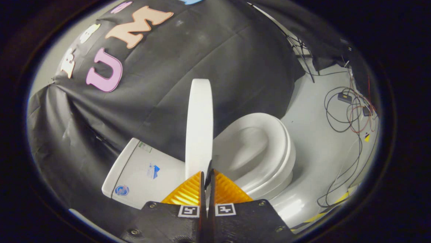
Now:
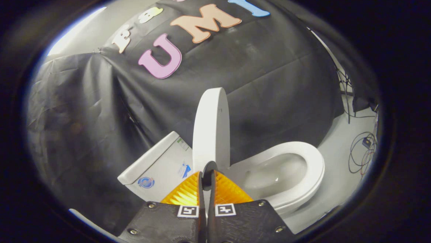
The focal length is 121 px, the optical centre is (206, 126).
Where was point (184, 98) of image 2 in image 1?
[137, 103]
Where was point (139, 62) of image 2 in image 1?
[87, 81]
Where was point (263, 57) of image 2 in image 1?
[198, 42]
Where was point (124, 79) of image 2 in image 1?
[79, 102]
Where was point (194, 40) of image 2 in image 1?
[128, 46]
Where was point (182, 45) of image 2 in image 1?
[120, 54]
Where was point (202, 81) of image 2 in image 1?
[148, 82]
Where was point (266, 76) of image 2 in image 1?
[206, 59]
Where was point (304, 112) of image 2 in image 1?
[257, 83]
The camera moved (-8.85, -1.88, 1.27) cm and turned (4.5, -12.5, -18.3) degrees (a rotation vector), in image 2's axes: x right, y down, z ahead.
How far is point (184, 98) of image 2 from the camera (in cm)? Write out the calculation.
Same point in image 1: (137, 103)
Lens distortion: too large to triangulate
Estimated depth ≈ 73.5 cm
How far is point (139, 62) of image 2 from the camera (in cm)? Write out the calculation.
Same point in image 1: (87, 81)
Lens distortion: too large to triangulate
Estimated depth ≈ 67.2 cm
